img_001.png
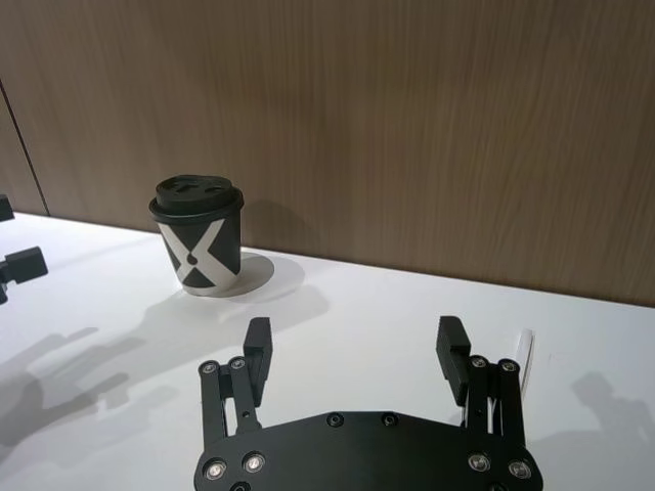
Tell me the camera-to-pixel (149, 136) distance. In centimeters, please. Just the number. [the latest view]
48.7

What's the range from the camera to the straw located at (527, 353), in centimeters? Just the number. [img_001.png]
33.1

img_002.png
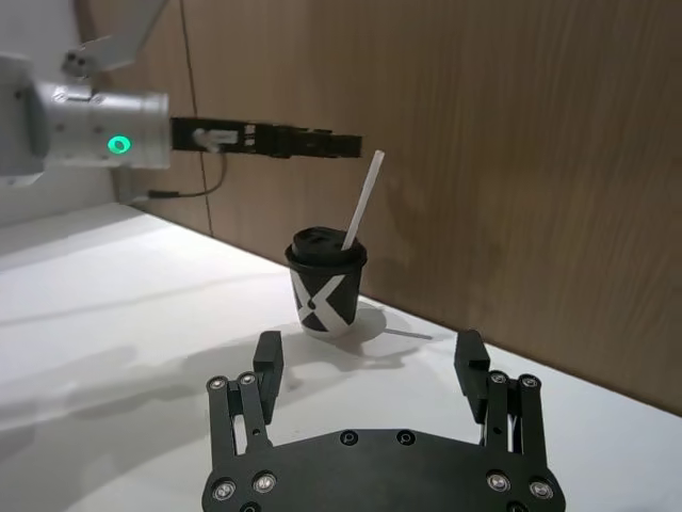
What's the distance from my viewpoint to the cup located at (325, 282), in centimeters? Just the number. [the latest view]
43.3

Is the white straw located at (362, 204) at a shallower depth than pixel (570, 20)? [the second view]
No.

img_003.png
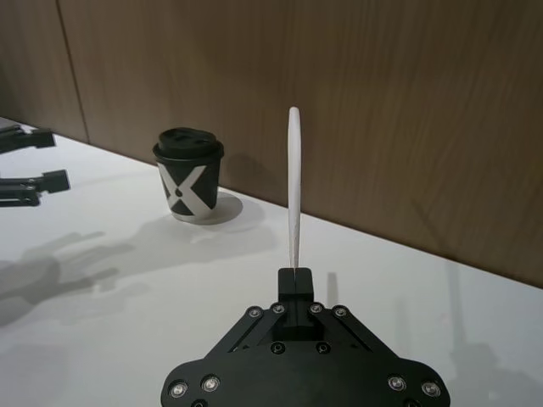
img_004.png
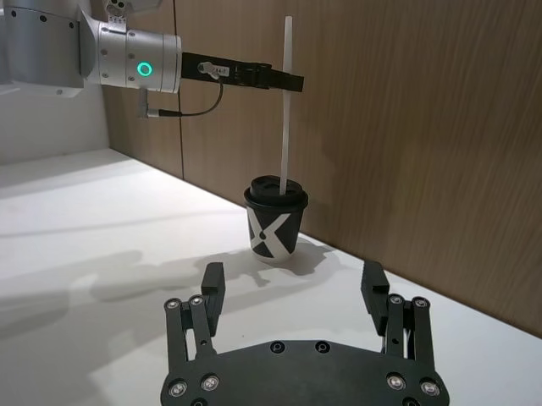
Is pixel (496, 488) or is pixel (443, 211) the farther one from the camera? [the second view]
pixel (443, 211)

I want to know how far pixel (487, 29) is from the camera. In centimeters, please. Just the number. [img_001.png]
32.7

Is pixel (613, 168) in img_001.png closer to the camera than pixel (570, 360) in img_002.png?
Yes.

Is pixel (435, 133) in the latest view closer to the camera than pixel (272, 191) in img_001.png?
Yes.

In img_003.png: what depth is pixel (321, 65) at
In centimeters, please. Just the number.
38.8

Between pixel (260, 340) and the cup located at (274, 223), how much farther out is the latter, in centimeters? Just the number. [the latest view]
9.4

